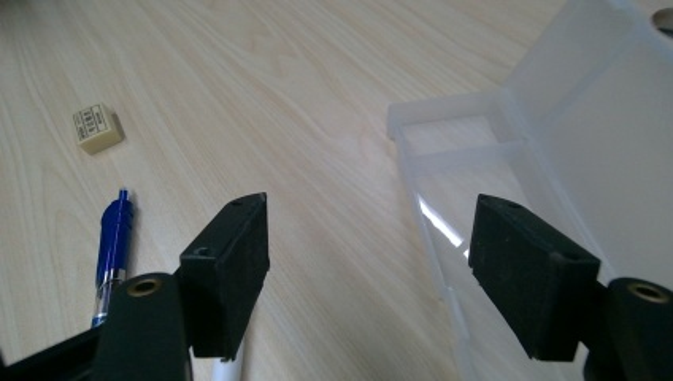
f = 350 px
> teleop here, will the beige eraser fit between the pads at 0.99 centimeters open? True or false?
false
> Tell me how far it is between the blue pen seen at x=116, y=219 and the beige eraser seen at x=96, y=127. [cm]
About 7.6 centimeters apart.
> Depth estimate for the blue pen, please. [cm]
That's 19.3 centimeters.
